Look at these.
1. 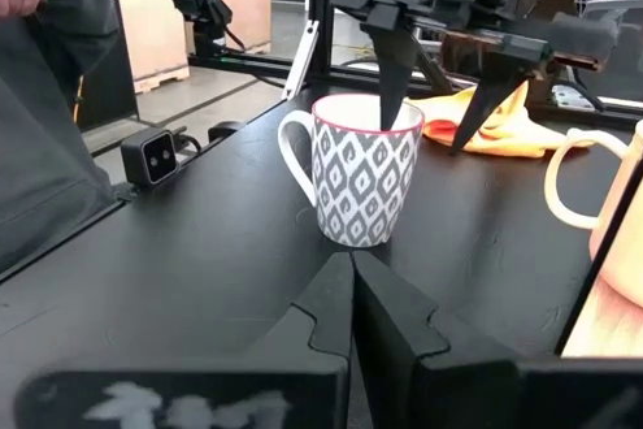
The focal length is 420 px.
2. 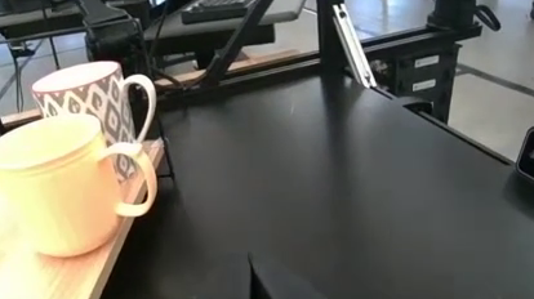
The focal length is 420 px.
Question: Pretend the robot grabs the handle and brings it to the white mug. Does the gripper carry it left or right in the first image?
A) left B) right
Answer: A

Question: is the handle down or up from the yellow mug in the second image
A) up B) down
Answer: B

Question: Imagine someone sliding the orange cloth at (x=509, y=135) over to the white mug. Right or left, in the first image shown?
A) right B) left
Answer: B

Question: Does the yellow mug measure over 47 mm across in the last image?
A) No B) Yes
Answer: B

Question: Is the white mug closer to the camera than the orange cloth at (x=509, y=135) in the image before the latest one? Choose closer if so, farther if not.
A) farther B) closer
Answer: B

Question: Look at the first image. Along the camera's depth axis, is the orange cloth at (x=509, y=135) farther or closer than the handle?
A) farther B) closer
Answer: A

